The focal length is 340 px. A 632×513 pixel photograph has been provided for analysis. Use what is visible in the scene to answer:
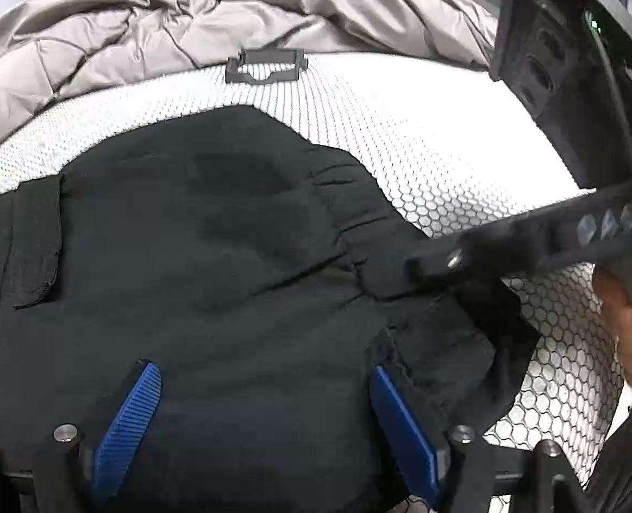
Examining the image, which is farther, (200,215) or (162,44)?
(162,44)

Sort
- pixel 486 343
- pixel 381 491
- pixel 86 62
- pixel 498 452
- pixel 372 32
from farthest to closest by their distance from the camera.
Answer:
pixel 372 32 → pixel 86 62 → pixel 486 343 → pixel 381 491 → pixel 498 452

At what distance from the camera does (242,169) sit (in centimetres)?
17.6

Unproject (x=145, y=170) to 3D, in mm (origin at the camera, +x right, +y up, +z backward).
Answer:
(-93, 50, -167)

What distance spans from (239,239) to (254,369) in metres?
0.061

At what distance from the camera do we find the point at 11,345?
9.6cm

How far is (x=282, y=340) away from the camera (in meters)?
0.125

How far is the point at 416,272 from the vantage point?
145mm

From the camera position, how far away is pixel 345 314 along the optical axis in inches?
5.41

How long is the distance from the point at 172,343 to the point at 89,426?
0.180ft

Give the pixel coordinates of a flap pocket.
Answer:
[38,246]

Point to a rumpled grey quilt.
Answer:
[57,61]

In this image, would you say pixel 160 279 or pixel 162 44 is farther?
pixel 162 44

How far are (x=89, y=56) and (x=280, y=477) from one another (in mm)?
568

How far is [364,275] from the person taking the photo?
0.494 ft

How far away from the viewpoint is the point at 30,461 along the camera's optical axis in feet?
0.154

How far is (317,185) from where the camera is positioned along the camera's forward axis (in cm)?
18.4

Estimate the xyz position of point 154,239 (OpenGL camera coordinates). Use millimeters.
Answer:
(-74, 9, -144)

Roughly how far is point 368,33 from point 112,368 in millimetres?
624
